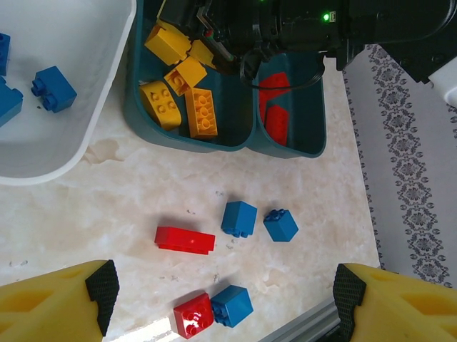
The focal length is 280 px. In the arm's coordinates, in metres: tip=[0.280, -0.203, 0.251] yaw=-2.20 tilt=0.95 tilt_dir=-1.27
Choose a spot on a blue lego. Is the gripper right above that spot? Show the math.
Blue lego: pixel (51, 85)
Where the gripper would land: (69, 255)
Gap right in the picture ≈ -0.042 m
Gap up in the picture ≈ 0.151 m
Picture right, in the arm's axes = (cos(yaw), sin(yaw)) = (cos(-2.20), sin(-2.20)) = (-0.589, -0.808)
Picture up, in the arm's axes = (-sin(yaw), cos(yaw)) = (0.808, -0.589)
Move = gap right × picture right + gap up × picture up = -0.042 × (-0.589, -0.808) + 0.151 × (0.808, -0.589) = (0.147, -0.055) m
New position = tip + move = (0.280, -0.203) + (0.147, -0.055) = (0.427, -0.258) m
Length of the move = √(0.147² + (-0.055)²) = 0.157 m
Lined up (within 0.02 m)? 0.157 ≥ 0.02, so no
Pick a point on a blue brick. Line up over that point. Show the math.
Blue brick: pixel (238, 221)
Where the gripper would land: (69, 255)
Gap right in the picture ≈ 0.188 m
Gap up in the picture ≈ 0.042 m
Picture right, in the arm's axes = (cos(yaw), sin(yaw)) = (cos(-2.20), sin(-2.20)) = (-0.589, -0.808)
Picture up, in the arm's axes = (-sin(yaw), cos(yaw)) = (0.808, -0.589)
Move = gap right × picture right + gap up × picture up = 0.188 × (-0.589, -0.808) + 0.042 × (0.808, -0.589) = (-0.077, -0.177) m
New position = tip + move = (0.280, -0.203) + (-0.077, -0.177) = (0.203, -0.380) m
Length of the move = √((-0.077)² + (-0.177)²) = 0.193 m
Already lined up (within 0.02 m)? 0.193 ≥ 0.02, so no
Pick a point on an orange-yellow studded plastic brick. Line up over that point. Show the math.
Orange-yellow studded plastic brick: pixel (198, 99)
Where the gripper would land: (69, 255)
Gap right in the picture ≈ 0.122 m
Gap up in the picture ≈ 0.198 m
Picture right, in the arm's axes = (cos(yaw), sin(yaw)) = (cos(-2.20), sin(-2.20)) = (-0.589, -0.808)
Picture up, in the arm's axes = (-sin(yaw), cos(yaw)) = (0.808, -0.589)
Move = gap right × picture right + gap up × picture up = 0.122 × (-0.589, -0.808) + 0.198 × (0.808, -0.589) = (0.088, -0.215) m
New position = tip + move = (0.280, -0.203) + (0.088, -0.215) = (0.368, -0.418) m
Length of the move = √(0.088² + (-0.215)²) = 0.232 m
Already lined up (within 0.02 m)? 0.232 ≥ 0.02, so no
